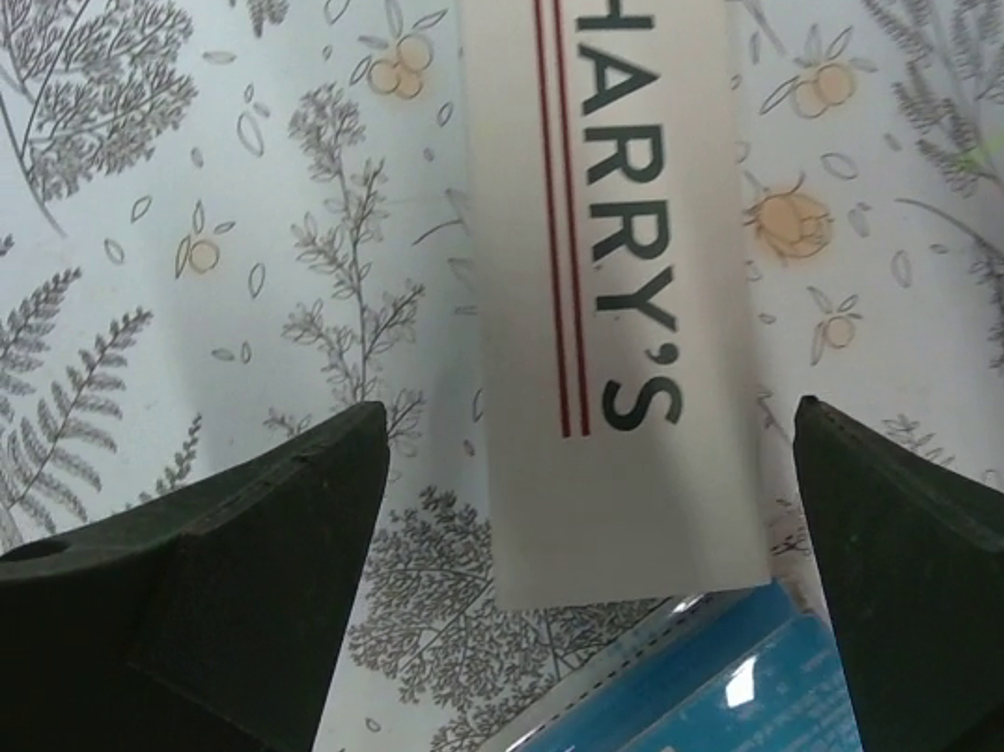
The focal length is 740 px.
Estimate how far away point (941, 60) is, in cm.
19.0
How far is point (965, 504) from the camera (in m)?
0.091
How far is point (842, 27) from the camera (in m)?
0.189
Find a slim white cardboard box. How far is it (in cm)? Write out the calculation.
Location: (611, 277)
Edge pixels: (477, 239), (741, 219)
Span in the image = √((741 - 477)² + (239 - 219)²) = 265 px
Real span ≈ 5.4 cm
Depth = focal length × real span / span in the image = 740 × 5.4 / 265 = 15.1 cm
